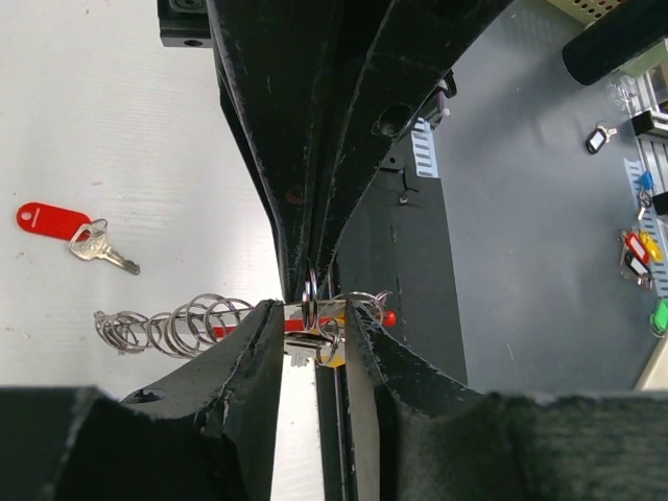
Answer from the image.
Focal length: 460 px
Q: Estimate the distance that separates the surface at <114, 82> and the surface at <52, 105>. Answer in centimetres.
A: 5.1
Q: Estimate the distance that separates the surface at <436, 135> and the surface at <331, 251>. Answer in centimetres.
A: 40.3
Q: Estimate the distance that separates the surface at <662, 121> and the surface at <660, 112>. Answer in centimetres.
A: 4.1
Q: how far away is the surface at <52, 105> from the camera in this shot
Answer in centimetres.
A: 33.9
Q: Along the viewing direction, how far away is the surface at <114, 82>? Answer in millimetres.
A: 365
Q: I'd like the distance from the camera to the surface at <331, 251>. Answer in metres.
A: 0.141
